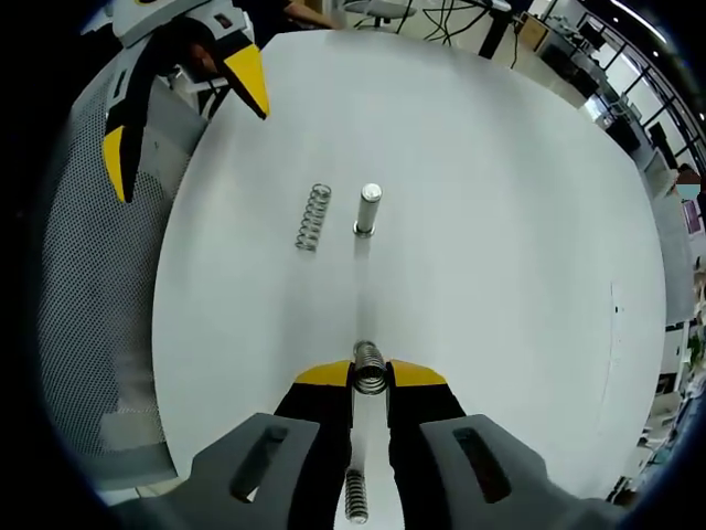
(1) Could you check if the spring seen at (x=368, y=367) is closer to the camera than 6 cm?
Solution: No
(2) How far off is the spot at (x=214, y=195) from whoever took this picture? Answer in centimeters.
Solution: That's 17.7 cm.
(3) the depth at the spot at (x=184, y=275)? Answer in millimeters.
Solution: The camera is 159 mm from the spot at (x=184, y=275).
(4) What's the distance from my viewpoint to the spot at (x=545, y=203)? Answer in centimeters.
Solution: Roughly 20.3 cm.
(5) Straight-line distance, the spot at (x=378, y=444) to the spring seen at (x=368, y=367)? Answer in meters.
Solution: 0.094 m or so.
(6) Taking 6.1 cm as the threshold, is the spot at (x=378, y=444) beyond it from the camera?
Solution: Yes
